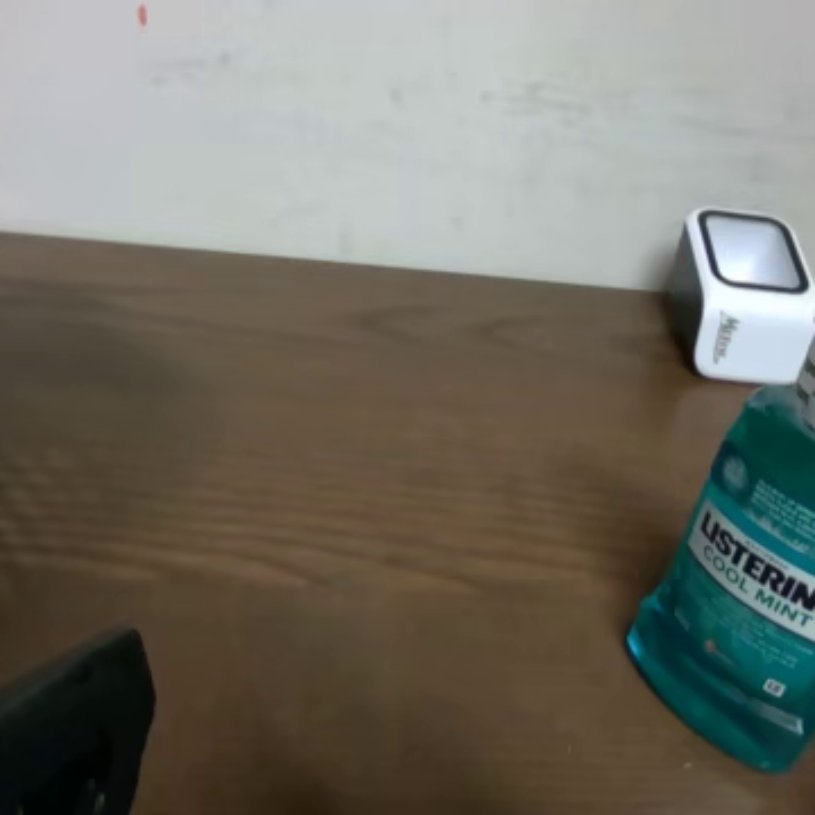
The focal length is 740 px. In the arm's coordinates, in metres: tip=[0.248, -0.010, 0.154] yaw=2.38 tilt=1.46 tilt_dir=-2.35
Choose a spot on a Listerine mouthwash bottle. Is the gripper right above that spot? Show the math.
Listerine mouthwash bottle: at (807, 530)
Spot straight below the gripper: below the picture
Offset right in the picture ≈ 0.103 m
Offset up in the picture ≈ 0.106 m
Picture right, in the arm's axes = (cos(yaw), sin(yaw)) = (cos(2.38), sin(2.38)) = (-0.724, 0.690)
Picture up, in the arm's axes = (-sin(yaw), cos(yaw)) = (-0.690, -0.724)
Move = offset right * picture right + offset up * picture up = 0.103 * (-0.724, 0.690) + 0.106 * (-0.690, -0.724) = (-0.148, -0.006) m
Goal = tip + move = (0.248, -0.010) + (-0.148, -0.006) = (0.100, -0.016) m
Distance to move = sqrt((-0.148)^2 + (-0.006)^2) = 0.148 m
Lined up (within 0.02 m)? 0.148 >= 0.02, so no
